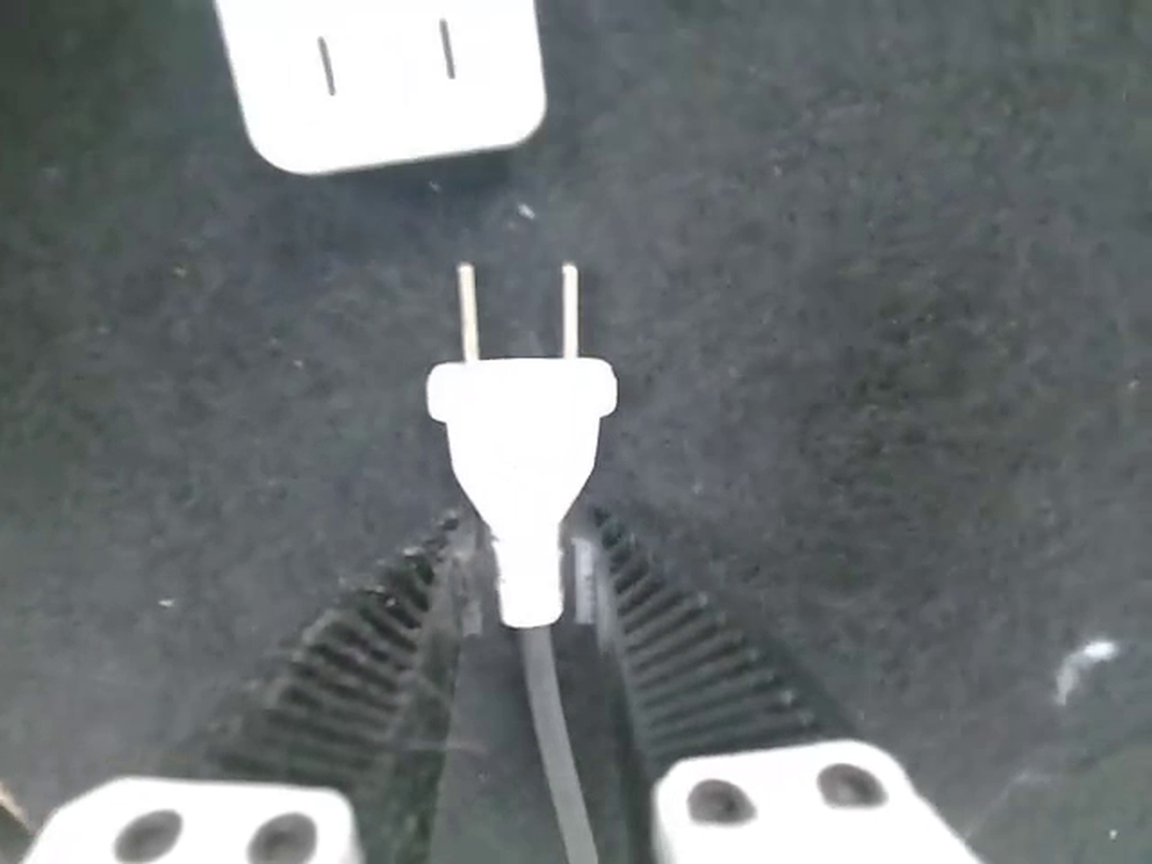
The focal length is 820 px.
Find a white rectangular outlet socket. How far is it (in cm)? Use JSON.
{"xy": [350, 85], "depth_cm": 8.5}
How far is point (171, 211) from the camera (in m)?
0.102
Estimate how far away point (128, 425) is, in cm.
11.1
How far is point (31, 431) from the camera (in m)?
0.109
